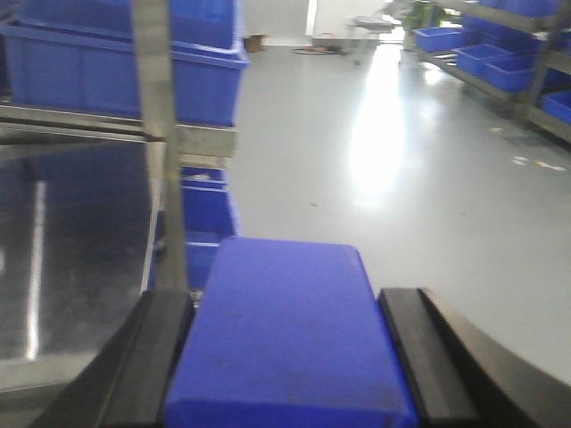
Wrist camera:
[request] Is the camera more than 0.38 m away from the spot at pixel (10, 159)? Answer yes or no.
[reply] yes
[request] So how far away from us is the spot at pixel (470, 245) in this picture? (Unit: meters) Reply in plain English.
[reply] In camera coordinates, the spot at pixel (470, 245) has a depth of 1.90 m.
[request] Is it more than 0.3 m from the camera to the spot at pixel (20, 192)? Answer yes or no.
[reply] yes
